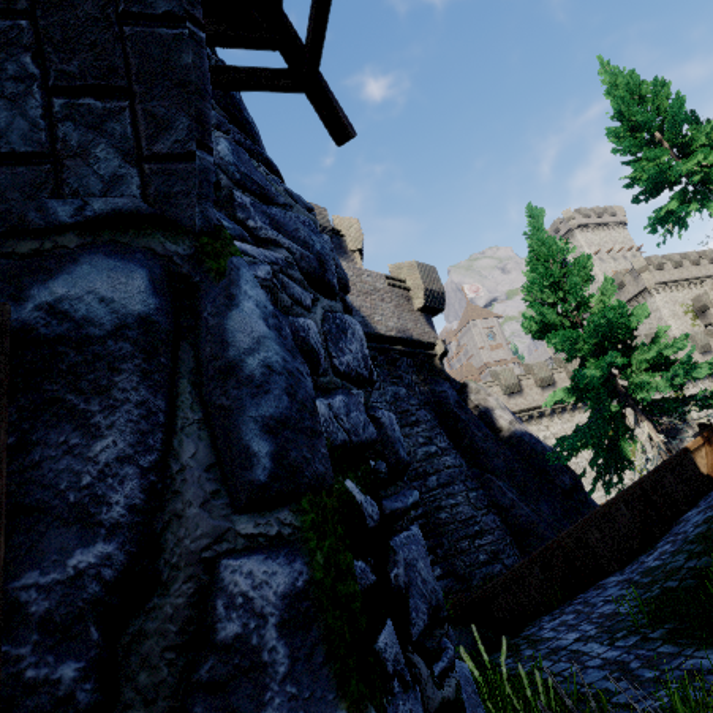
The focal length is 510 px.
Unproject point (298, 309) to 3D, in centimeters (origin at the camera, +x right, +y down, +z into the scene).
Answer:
(-27, -23, 238)

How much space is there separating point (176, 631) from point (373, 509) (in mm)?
1519

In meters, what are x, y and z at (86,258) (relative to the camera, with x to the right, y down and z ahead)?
(-0.56, -0.21, 1.07)

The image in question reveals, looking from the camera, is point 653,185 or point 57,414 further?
point 653,185

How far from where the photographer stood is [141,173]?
1162 mm

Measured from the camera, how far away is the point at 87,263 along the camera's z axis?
106 centimetres

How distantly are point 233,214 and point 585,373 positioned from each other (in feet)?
45.2

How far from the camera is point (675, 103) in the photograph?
20.8 meters

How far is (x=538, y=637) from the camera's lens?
30.0ft

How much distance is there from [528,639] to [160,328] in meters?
10.2

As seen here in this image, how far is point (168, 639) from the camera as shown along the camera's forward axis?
851 mm

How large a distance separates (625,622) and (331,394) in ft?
26.8

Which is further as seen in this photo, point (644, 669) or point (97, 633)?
point (644, 669)

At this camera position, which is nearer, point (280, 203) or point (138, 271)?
point (138, 271)

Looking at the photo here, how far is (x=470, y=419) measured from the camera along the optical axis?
1680 centimetres

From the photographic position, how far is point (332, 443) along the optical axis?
7.32 feet

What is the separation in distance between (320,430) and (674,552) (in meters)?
11.4

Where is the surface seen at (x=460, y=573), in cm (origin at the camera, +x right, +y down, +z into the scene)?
(272, 548, 1336)

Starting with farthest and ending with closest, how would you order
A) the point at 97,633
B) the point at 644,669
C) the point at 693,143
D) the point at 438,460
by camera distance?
the point at 693,143, the point at 438,460, the point at 644,669, the point at 97,633

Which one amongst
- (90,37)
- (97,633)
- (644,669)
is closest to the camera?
(97,633)

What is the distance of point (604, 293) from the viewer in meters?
16.3

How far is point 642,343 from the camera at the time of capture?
55.3 ft

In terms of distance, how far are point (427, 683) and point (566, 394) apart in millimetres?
16262
